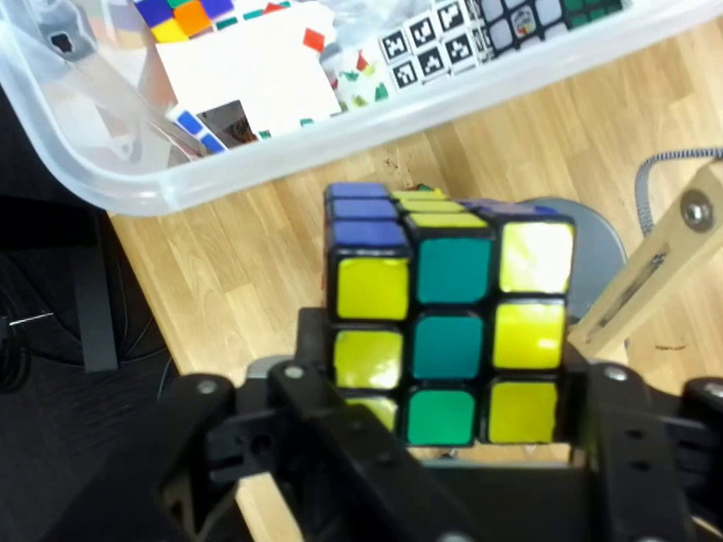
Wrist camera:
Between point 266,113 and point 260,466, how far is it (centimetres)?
27.5 centimetres
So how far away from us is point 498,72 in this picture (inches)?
8.6 inches
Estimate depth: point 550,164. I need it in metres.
0.515 metres
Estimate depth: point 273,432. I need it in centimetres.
11.5 centimetres
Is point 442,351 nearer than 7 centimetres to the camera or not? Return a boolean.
False
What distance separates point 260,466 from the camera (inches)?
4.6 inches
